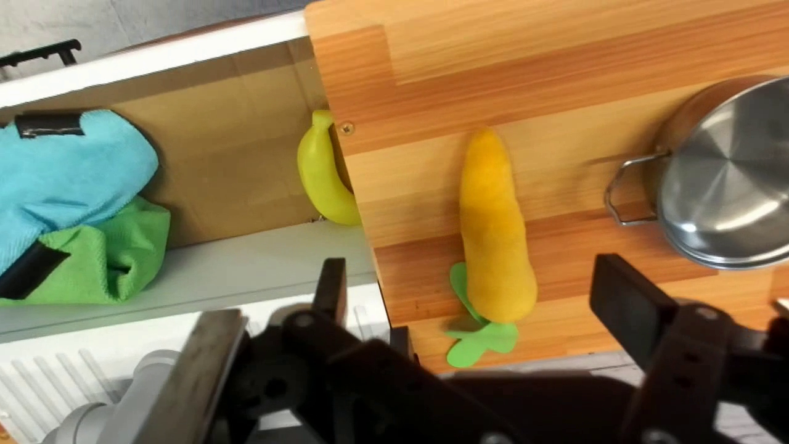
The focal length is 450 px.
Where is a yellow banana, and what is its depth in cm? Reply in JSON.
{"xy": [323, 172], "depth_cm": 32.8}
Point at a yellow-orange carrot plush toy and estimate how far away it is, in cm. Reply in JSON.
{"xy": [498, 229], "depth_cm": 22.9}
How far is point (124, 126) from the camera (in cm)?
32.7
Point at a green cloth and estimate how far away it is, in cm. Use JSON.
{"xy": [111, 259], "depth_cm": 30.5}
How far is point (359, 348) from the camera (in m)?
0.10
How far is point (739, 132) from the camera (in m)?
0.21
